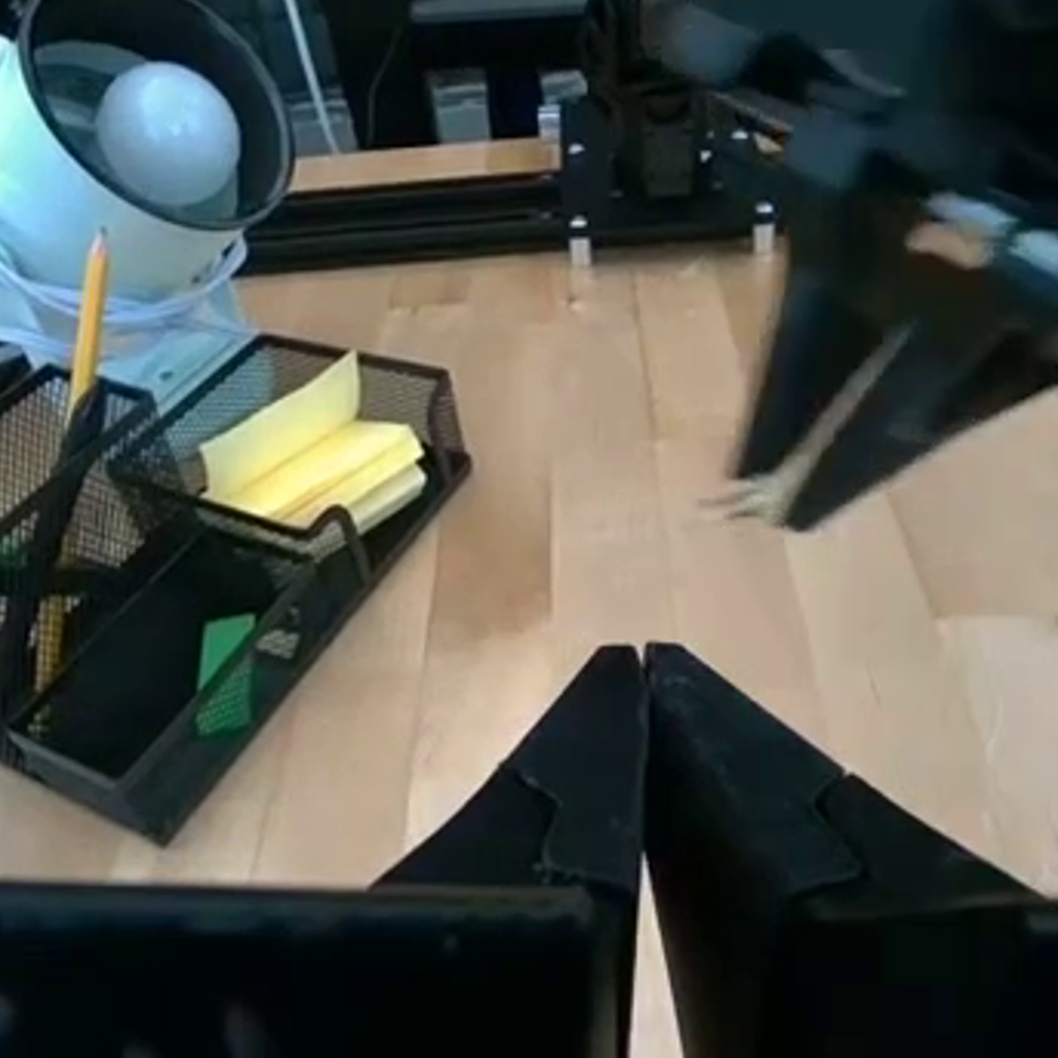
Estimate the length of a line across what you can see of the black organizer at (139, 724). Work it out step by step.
True size ≈ 14.1 cm
Opposite edges: (8, 400), (318, 653)
Apparent size = √((318 - 8)² + (653 - 400)²) = 400 px
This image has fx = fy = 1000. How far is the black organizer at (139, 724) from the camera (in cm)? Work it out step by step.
Depth = focal length × true size / apparent size = 1000 × 14.1 / 400 = 35.2 cm
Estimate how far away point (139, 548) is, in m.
0.369
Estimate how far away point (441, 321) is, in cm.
54.7
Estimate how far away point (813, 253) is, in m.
0.226
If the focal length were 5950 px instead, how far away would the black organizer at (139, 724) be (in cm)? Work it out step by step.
Depth = focal length × true size / apparent size = 5950 × 14.1 / 400 = 209.7 cm
